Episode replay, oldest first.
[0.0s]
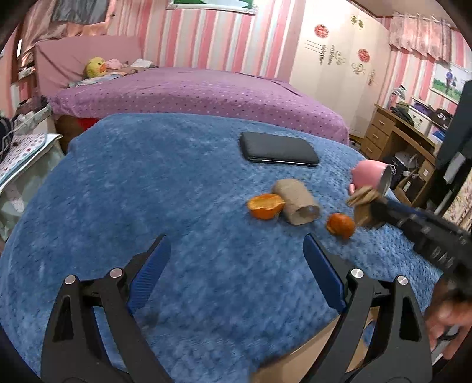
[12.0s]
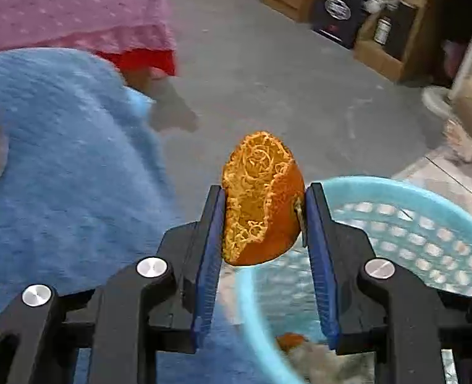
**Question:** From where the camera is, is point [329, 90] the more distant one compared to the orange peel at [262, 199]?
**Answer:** yes

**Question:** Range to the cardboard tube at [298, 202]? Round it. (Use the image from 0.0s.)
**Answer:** 20 cm

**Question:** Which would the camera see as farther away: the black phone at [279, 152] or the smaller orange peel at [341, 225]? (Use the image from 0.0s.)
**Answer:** the black phone

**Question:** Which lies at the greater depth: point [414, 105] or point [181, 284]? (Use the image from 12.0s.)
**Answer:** point [414, 105]

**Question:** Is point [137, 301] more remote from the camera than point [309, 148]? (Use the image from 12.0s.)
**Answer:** no

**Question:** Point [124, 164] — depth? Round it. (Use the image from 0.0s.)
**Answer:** 23 cm

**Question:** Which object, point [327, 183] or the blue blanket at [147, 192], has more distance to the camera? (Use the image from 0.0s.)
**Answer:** point [327, 183]

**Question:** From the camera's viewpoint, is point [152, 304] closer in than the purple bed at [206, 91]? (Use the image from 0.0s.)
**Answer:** yes

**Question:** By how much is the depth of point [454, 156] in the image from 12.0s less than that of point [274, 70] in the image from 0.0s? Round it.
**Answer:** 109 cm

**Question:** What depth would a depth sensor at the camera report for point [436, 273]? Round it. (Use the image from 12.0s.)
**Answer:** 36 cm

